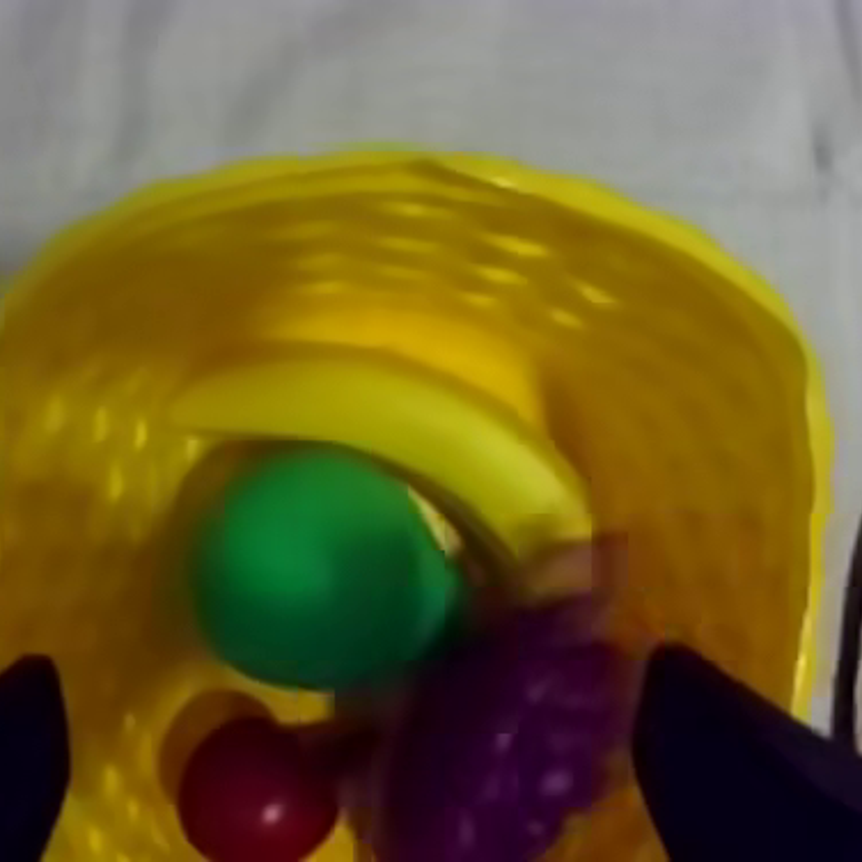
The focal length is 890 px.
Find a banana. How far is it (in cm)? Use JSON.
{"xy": [322, 393], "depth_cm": 26.3}
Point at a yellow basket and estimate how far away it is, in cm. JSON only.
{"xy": [459, 262], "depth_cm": 22.6}
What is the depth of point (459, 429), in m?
0.261
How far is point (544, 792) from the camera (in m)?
0.224
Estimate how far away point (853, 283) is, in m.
0.284
